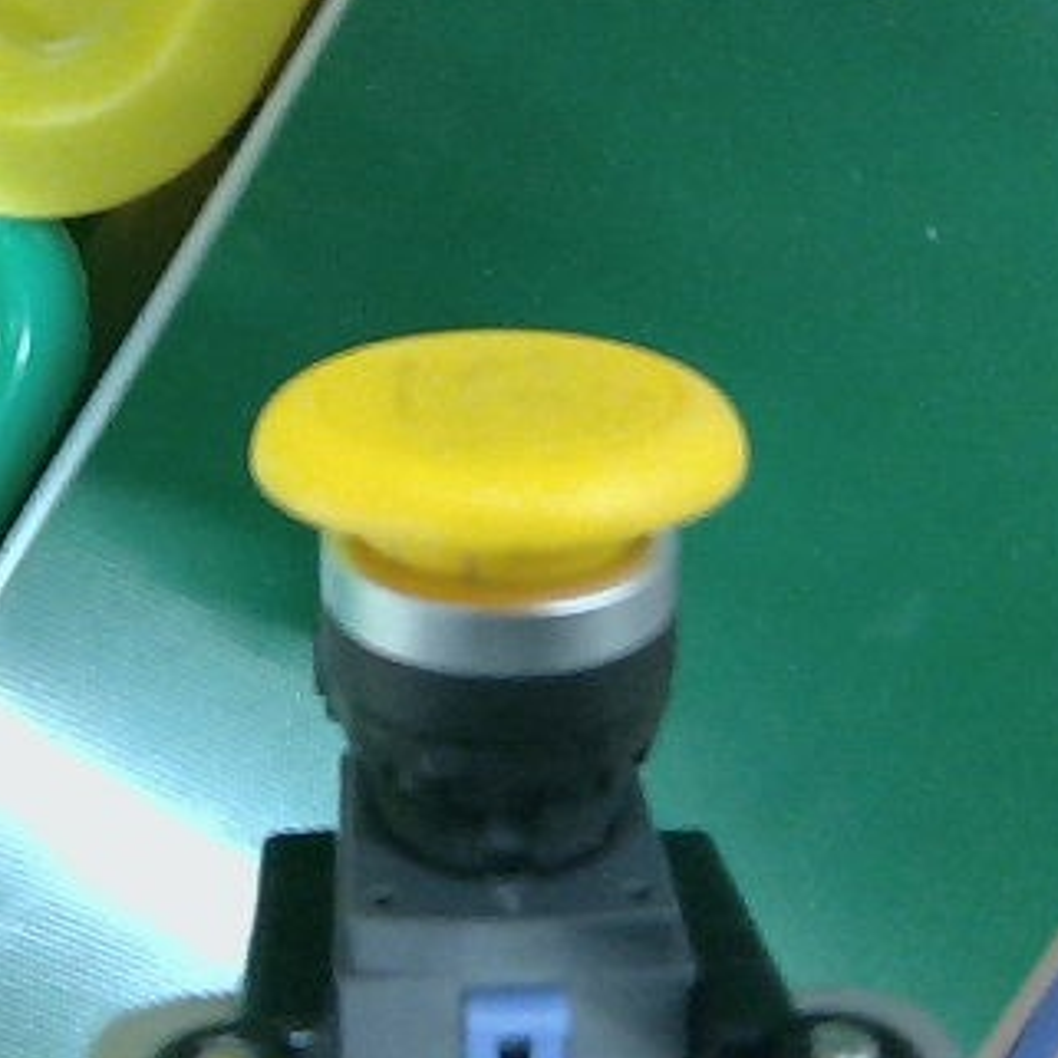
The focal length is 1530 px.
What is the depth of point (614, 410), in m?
0.136
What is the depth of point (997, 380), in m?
0.198
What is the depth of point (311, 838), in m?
0.154
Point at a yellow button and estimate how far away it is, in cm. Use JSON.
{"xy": [502, 459], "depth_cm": 12.8}
